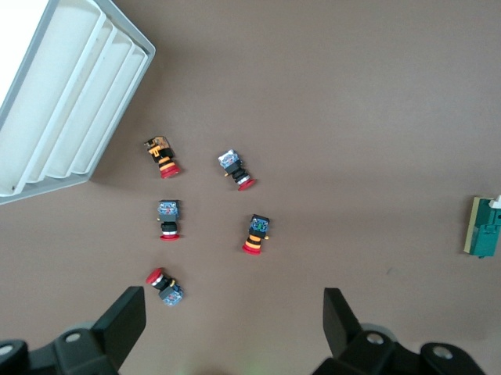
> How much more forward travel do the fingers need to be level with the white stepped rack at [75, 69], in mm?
Something like 222 millimetres.
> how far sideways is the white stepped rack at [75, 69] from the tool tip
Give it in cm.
It's 20.8 centimetres to the left.
